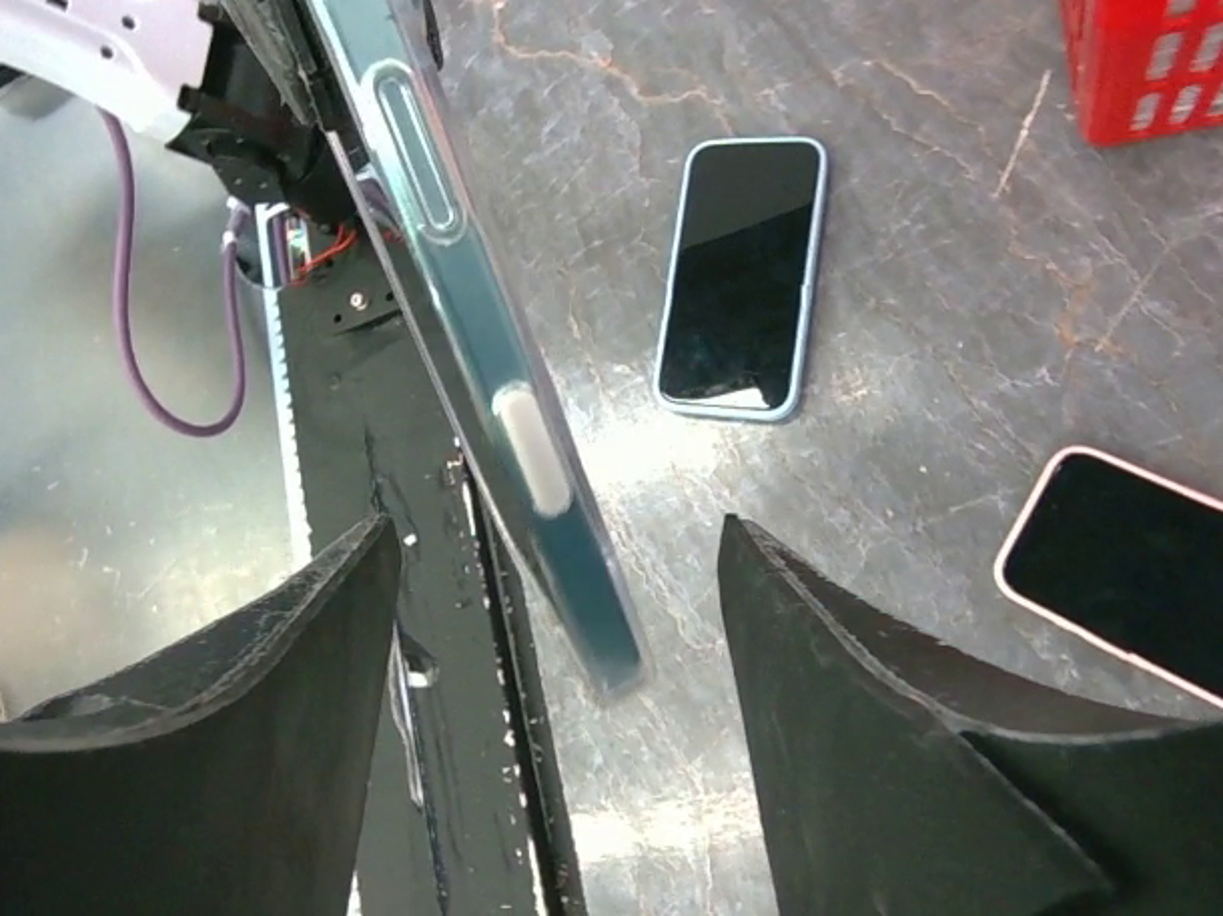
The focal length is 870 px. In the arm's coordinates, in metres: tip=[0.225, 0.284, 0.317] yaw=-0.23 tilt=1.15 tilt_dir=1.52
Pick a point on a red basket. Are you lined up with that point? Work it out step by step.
Red basket: at (1219, 39)
Going straight down, the gripper lands at: (558, 539)
Gap right in the image: about 0.182 m
Gap up in the image: about 0.198 m
Image right, in the arm's axes = (cos(yaw), sin(yaw)) = (cos(-0.23), sin(-0.23)) = (0.974, -0.228)
Image up, in the arm's axes = (-sin(yaw), cos(yaw)) = (0.228, 0.974)
Move = gap right * image right + gap up * image up = 0.182 * (0.974, -0.228) + 0.198 * (0.228, 0.974) = (0.222, 0.151) m
Goal = tip + move = (0.225, 0.284) + (0.222, 0.151) = (0.447, 0.435) m
Distance to move = sqrt(0.222^2 + 0.151^2) = 0.268 m
Lined up (within 0.02 m)? 0.268 >= 0.02, so no
